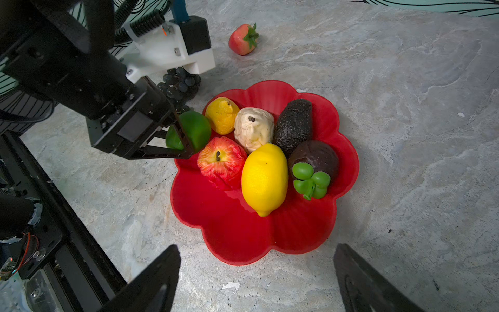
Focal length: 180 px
After rotating the image 180 degrees, would the smooth lemon at <264, 178> be shown lower than the green lime?
no

Suppose the wrinkled lemon at <222, 115> were carried across to the other side of the gripper. Would the gripper then be to the left of it, as the camera sees it?
yes

From the camera's perspective, should a hand pushing the red apple sideways toward the gripper start on its right or left side?
left

